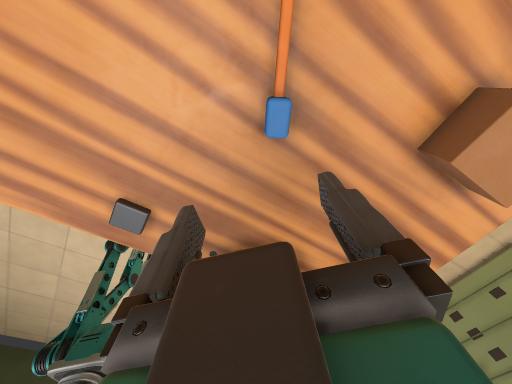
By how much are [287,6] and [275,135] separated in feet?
0.392

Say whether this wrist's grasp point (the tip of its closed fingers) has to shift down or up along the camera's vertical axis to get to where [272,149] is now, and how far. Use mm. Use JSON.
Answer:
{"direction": "up", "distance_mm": 67}

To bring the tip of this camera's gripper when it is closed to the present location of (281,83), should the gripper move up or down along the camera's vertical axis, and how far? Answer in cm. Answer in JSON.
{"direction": "up", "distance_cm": 13.0}

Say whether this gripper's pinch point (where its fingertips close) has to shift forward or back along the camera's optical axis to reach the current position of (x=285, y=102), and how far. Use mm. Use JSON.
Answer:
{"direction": "forward", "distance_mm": 64}

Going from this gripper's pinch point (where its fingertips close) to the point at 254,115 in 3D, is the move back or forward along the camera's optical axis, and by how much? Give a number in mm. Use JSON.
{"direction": "forward", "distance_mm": 94}

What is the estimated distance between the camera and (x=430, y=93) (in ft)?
0.816

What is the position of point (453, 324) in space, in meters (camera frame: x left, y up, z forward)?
(-1.635, -1.097, 1.684)

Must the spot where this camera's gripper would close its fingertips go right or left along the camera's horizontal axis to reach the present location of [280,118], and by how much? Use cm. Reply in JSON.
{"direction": "right", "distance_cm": 2.6}

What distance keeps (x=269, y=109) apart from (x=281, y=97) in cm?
1.9

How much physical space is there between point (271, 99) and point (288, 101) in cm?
1.9

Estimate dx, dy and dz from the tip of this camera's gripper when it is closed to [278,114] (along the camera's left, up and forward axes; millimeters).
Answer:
(-24, 96, 70)

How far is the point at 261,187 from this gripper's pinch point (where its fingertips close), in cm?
14.4

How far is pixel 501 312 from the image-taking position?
1.494m

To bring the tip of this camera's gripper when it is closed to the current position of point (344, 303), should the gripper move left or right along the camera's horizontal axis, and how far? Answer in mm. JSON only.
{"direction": "right", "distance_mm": 24}

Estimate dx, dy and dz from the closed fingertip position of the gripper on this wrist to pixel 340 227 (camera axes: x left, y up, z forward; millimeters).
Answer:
(-49, -12, -37)

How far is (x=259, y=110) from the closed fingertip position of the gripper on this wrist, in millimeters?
142

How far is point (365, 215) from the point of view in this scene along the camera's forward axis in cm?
9.8

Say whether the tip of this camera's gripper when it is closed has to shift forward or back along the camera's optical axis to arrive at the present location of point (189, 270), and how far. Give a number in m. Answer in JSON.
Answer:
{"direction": "back", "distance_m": 0.104}

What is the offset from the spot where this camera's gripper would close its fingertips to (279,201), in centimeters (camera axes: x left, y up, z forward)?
(-3.5, -0.5, 15.6)

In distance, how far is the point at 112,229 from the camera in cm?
32.6
